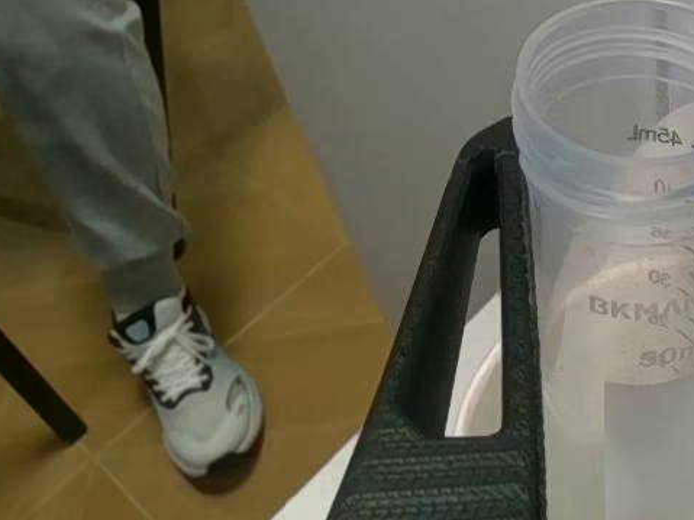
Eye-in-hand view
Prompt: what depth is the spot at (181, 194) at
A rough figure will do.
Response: 1.7 m

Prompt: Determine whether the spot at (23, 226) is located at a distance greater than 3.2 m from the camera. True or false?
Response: false

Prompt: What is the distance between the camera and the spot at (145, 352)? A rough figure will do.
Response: 1.2 m

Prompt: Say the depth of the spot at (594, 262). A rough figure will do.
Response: 0.1 m

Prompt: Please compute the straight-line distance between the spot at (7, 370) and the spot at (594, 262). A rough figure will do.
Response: 1.2 m

